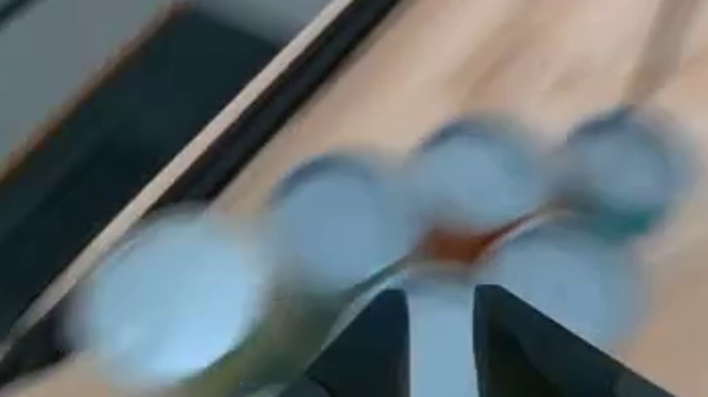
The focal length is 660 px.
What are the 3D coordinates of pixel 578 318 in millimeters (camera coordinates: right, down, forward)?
(99, 53, 287)

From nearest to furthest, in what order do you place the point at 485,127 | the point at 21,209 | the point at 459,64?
the point at 485,127, the point at 459,64, the point at 21,209

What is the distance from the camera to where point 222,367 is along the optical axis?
23.9cm

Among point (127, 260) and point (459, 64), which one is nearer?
point (127, 260)

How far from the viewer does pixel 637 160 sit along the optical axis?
13.75 inches

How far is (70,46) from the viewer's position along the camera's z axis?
164.9 cm

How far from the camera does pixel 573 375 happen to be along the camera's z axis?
72mm

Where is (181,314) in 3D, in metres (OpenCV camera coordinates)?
(-0.064, 0.043, 0.247)

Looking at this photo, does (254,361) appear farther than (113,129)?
No

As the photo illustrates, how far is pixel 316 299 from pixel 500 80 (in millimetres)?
267

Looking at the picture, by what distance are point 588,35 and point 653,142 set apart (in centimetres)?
16.4

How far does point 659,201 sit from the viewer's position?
332 millimetres

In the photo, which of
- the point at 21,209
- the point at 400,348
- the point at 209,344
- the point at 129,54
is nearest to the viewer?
the point at 400,348

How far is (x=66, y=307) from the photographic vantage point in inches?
15.98

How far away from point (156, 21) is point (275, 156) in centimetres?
136.8

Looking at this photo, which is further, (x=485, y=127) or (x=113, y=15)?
(x=113, y=15)

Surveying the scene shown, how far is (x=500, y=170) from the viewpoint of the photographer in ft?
1.054

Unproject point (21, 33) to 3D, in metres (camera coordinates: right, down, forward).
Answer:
(-0.831, -0.412, 1.680)

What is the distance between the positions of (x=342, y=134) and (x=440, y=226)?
16.2 centimetres

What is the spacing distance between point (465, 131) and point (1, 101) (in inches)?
60.32

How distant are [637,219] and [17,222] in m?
1.342

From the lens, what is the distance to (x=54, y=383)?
0.358 metres

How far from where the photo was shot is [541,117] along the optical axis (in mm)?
451
